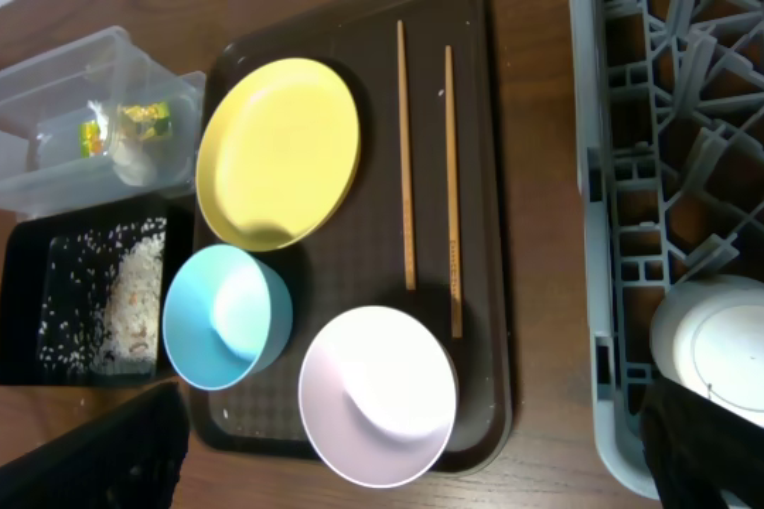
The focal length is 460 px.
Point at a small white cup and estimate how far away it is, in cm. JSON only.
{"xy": [743, 345], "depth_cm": 18.8}
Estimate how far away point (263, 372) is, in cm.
40.5
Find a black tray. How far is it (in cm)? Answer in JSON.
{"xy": [341, 267], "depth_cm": 39.0}
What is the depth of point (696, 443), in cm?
7.7
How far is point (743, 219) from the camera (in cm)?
26.9
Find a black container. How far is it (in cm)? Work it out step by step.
Location: (58, 276)
Opposite edges: (90, 385), (93, 208)
Apparent size = √((93 − 90)² + (385 − 208)²) = 177 px
Real size ≈ 19.4 cm
Distance from the camera = focal length × real size / apparent size = 460 × 19.4 / 177 = 50.4 cm
